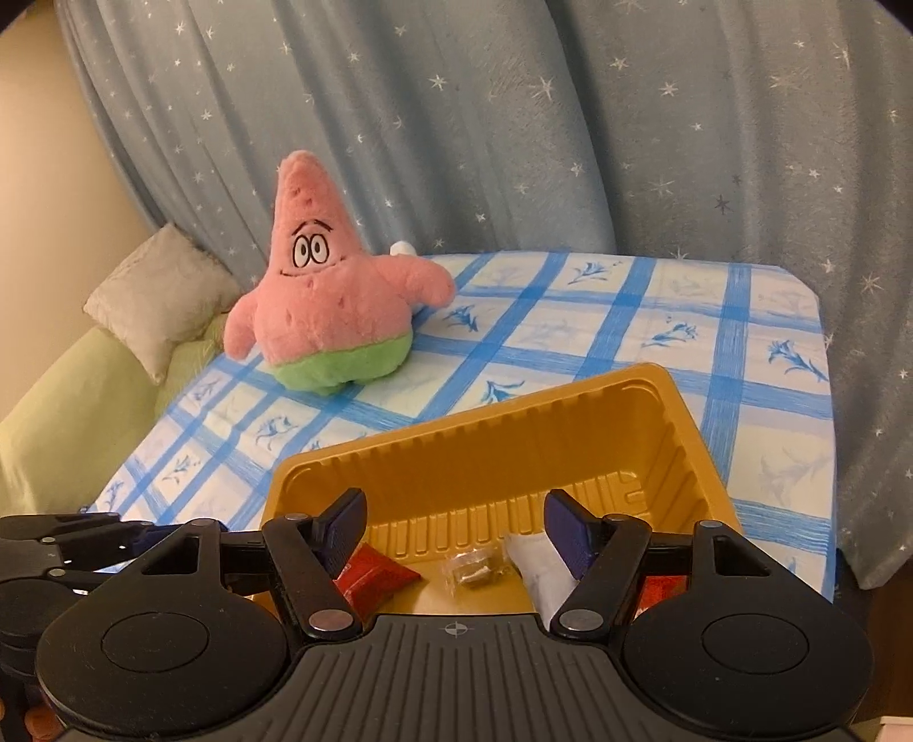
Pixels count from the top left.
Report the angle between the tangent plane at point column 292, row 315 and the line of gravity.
Around 35°.
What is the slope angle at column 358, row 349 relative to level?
Around 82°.
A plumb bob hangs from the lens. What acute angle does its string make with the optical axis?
Around 54°.
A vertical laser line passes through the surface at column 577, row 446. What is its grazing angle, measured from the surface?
Around 12°.
